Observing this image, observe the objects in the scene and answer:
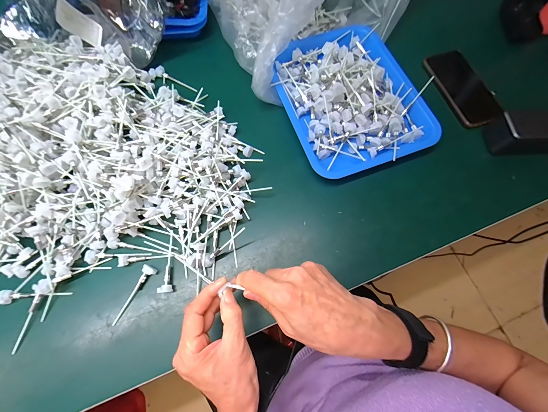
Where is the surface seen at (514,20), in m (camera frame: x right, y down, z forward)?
(0.508, -0.390, 0.533)

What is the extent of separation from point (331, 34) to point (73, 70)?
462 mm

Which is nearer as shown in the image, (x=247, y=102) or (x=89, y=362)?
(x=89, y=362)

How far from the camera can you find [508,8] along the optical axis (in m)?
0.54

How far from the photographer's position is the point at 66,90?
1.294ft

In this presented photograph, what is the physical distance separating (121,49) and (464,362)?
70.4 cm

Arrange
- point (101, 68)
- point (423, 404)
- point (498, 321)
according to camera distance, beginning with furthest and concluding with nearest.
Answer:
point (498, 321), point (101, 68), point (423, 404)

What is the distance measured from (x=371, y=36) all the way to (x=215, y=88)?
31.9cm

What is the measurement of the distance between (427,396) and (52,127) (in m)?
0.60

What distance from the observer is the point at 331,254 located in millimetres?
373

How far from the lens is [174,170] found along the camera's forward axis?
1.247 feet

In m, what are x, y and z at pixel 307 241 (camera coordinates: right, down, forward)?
(0.050, 0.052, 0.376)

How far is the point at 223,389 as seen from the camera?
0.23 meters

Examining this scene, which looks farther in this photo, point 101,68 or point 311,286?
point 101,68

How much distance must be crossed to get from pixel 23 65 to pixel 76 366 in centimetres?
49.1

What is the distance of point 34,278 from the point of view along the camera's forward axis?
34.8 cm

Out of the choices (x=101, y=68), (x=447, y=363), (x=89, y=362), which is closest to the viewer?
(x=447, y=363)

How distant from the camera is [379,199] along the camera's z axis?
1.341ft

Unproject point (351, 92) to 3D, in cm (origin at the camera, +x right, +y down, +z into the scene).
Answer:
(12.7, -18.6, 41.4)

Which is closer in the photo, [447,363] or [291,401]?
[447,363]

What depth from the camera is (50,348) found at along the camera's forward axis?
339mm

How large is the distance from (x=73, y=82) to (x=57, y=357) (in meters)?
0.40

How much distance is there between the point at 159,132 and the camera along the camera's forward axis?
1.349 ft
